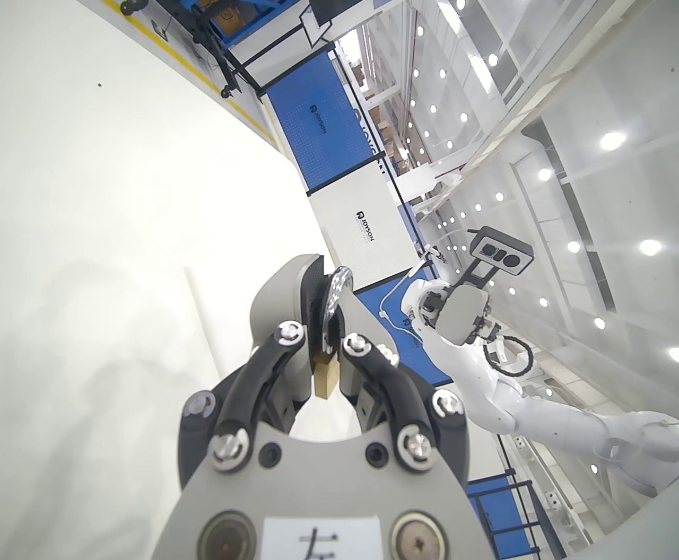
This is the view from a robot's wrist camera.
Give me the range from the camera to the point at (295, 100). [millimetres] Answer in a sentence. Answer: The depth of the point at (295, 100) is 3250mm.
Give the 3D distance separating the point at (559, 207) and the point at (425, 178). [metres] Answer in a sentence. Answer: A string stretched from the point at (559, 207) to the point at (425, 178) would measure 2.345m.
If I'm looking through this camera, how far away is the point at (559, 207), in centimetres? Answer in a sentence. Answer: Seen from the camera, the point at (559, 207) lies at a depth of 401.0cm.
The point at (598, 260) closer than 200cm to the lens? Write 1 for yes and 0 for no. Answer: 0
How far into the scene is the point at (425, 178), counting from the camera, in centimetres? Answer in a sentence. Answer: From where the picture was taken, the point at (425, 178) is about 511.1cm away.
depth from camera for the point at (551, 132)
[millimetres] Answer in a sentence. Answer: Looking through the camera, the point at (551, 132) is about 3598mm away.
